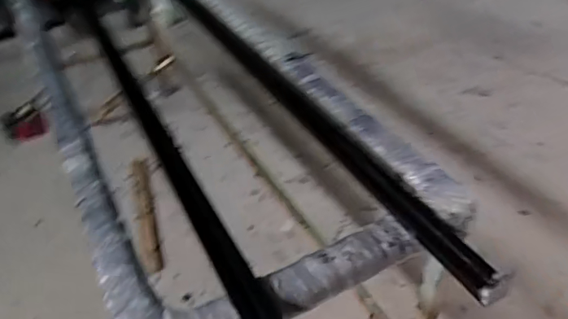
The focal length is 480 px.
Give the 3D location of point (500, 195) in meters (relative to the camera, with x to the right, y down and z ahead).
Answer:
(0.788, 0.132, 1.753)

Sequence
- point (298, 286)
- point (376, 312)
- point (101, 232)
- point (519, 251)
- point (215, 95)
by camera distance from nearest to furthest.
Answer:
point (298, 286) < point (101, 232) < point (376, 312) < point (519, 251) < point (215, 95)

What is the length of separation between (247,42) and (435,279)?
681 millimetres

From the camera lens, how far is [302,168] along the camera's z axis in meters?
1.94

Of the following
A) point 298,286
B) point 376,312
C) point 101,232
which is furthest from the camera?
point 376,312

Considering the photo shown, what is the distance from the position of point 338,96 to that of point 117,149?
1612 mm

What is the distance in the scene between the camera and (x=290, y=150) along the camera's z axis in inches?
79.64

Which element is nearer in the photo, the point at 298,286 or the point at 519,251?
the point at 298,286

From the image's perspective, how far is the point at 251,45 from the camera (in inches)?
45.13

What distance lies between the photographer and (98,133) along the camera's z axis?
7.264 feet

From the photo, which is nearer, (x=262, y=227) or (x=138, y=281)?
(x=138, y=281)

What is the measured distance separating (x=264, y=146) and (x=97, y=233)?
1.33 meters

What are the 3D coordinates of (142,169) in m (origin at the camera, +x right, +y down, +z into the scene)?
(-0.574, 0.041, 1.943)

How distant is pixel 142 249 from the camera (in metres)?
1.61

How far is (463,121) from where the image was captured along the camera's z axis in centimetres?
213.5

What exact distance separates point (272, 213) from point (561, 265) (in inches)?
38.19

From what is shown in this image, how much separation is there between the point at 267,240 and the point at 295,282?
1.11m

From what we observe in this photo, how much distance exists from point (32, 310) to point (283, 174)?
96.1 centimetres

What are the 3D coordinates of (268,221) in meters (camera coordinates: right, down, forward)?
(-0.058, 0.229, 1.768)

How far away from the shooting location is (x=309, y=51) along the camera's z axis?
8.902 feet

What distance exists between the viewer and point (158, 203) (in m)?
1.80

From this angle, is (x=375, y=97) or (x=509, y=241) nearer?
(x=509, y=241)

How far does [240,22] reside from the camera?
4.032 feet
